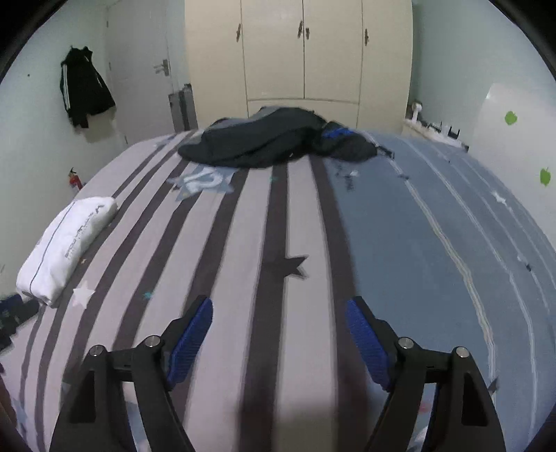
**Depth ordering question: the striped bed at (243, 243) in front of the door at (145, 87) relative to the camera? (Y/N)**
Y

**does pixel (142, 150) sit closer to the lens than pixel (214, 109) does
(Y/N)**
Y

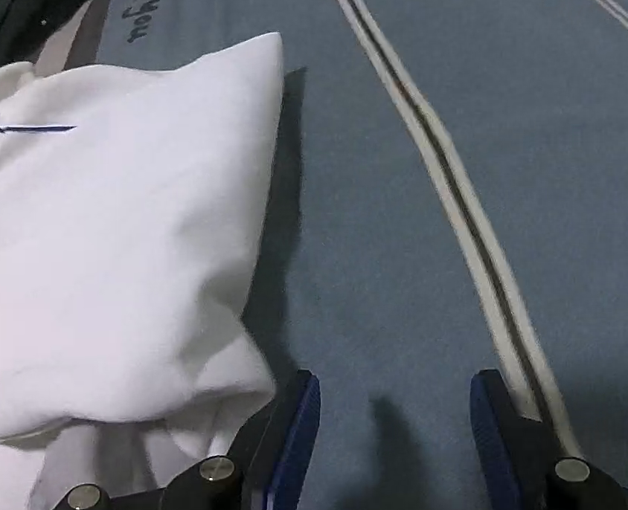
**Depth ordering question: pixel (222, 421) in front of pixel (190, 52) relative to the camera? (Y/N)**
Y

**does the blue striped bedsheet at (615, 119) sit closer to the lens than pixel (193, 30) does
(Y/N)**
Y

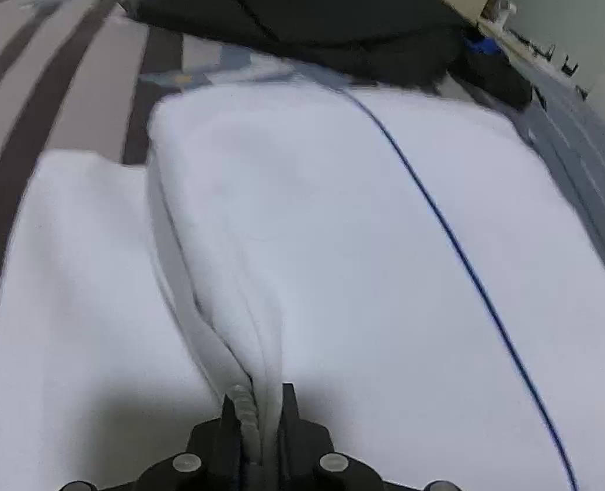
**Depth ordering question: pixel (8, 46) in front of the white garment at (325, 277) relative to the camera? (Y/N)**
N

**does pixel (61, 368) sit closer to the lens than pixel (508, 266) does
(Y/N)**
Y

